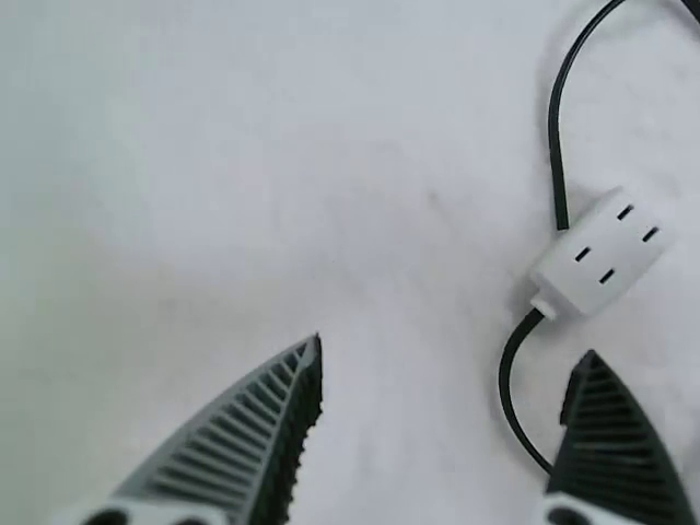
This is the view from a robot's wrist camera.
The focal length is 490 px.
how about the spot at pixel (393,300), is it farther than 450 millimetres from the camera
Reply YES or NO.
NO.
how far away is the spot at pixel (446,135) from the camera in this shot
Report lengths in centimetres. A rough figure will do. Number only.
21
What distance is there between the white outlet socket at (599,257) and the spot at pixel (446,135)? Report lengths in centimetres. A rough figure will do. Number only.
8
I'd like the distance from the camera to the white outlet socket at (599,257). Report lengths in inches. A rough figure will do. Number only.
8
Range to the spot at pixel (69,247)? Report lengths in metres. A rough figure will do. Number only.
0.23
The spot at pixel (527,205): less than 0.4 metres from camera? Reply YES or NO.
YES.
